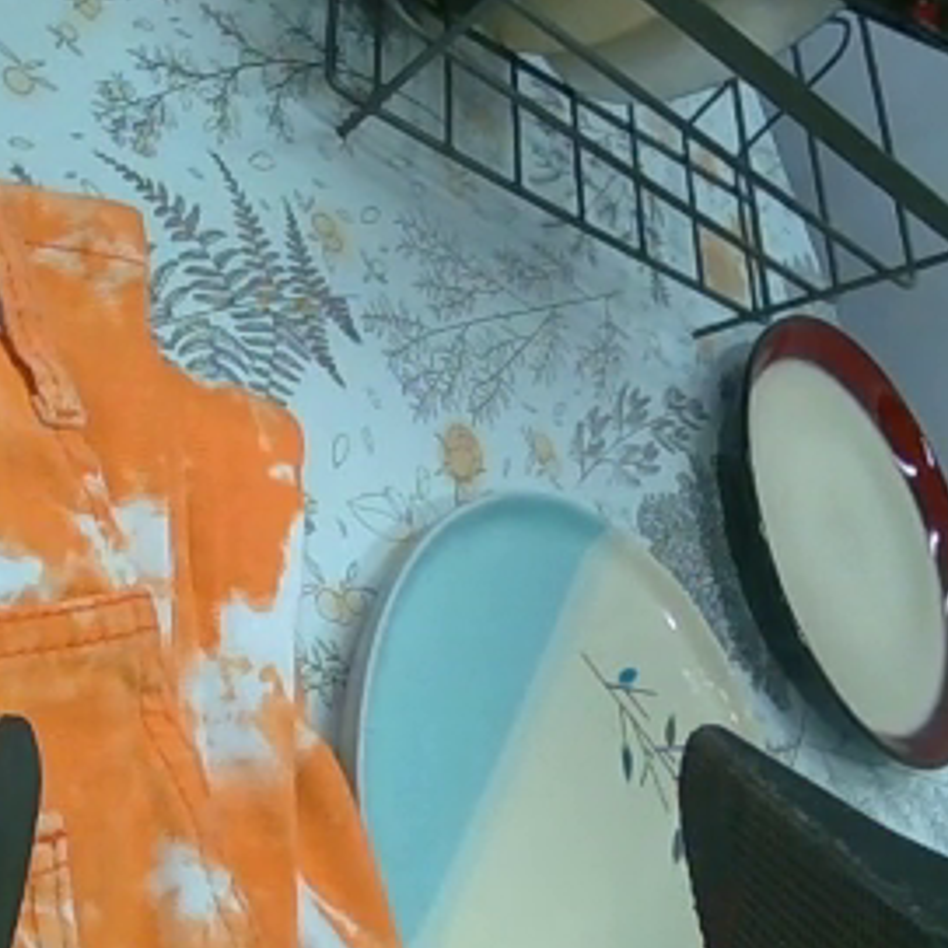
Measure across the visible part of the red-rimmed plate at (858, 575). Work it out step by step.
Actual size ≈ 19.8 cm
Edges: (776, 325), (923, 766)
Size in the image = √((923 - 776)² + (766 - 325)²) = 465 px
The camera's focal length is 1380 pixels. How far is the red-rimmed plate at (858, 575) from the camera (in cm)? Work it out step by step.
Distance from the camera = focal length · actual size / size in the image = 1380 · 19.8 / 465 = 58.8 cm
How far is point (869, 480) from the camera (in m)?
0.629
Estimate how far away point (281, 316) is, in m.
0.398
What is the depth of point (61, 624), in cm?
26.8
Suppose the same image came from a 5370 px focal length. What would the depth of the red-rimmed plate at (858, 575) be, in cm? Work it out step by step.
Distance from the camera = focal length · actual size / size in the image = 5370 · 19.8 / 465 = 228.7 cm
